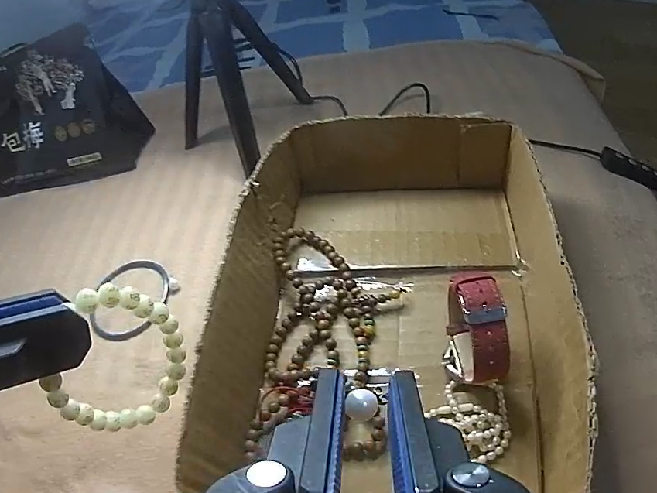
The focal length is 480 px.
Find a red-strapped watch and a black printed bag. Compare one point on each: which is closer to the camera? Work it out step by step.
Red-strapped watch: at (476, 305), depth ≈ 21.3 cm
Black printed bag: at (46, 116), depth ≈ 40.4 cm
Compare the depths: 21.3 < 40.4
Closer to the camera: red-strapped watch
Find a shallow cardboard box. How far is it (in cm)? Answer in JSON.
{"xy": [420, 200], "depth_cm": 34.1}
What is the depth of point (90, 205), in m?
0.41
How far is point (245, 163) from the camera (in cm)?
38.2
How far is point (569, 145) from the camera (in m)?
0.38
